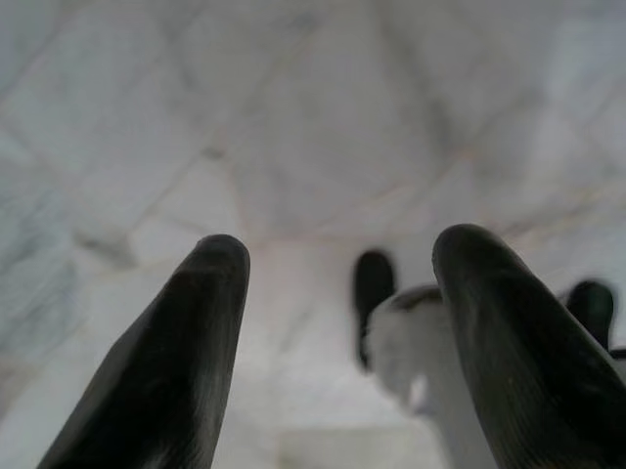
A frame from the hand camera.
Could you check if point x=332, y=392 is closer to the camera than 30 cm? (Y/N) N
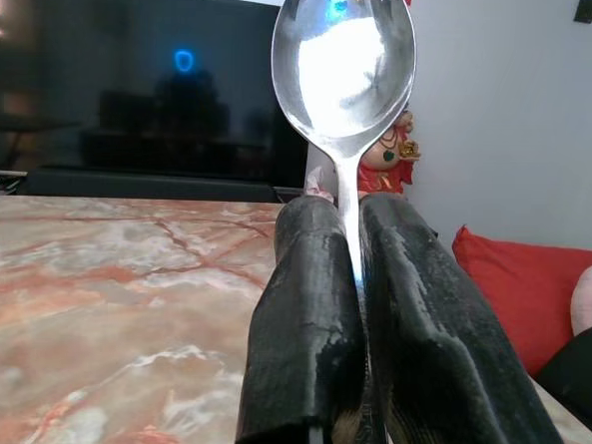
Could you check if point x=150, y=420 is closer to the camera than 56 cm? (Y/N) Y
